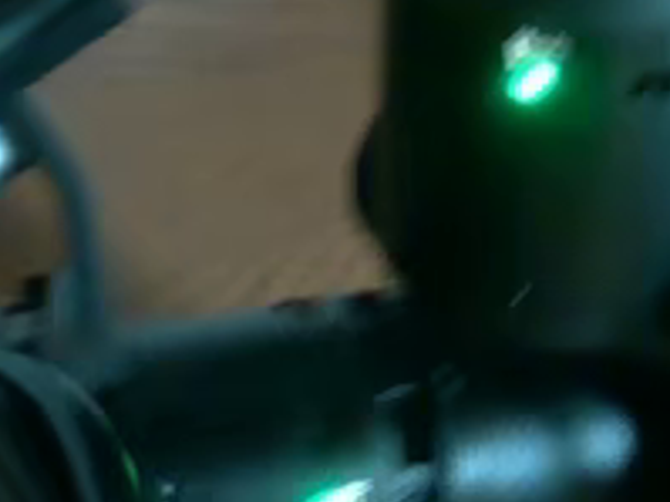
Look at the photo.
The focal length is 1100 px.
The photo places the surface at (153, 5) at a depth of 735mm.
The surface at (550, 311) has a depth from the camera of 161mm.
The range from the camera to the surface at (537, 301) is 160mm.
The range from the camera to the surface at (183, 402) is 178mm.
